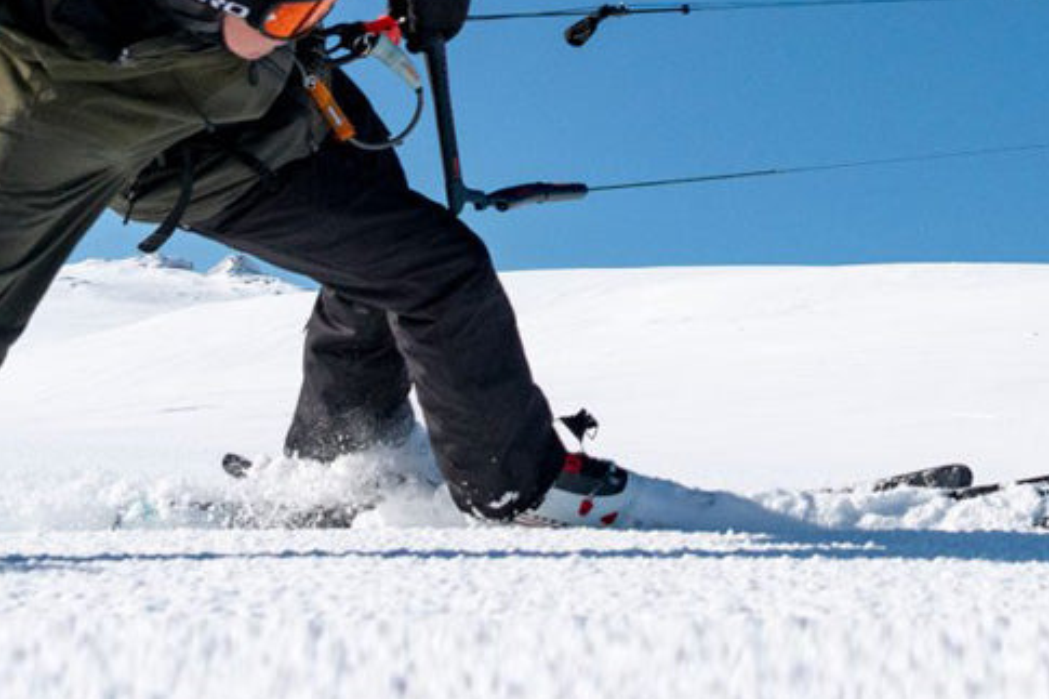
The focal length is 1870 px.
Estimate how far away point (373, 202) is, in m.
2.42
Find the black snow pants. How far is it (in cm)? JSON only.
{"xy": [399, 323], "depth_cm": 243.9}
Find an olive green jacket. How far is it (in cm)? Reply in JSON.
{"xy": [100, 87], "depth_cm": 216.3}
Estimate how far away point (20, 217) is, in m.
2.19
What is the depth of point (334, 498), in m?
2.73
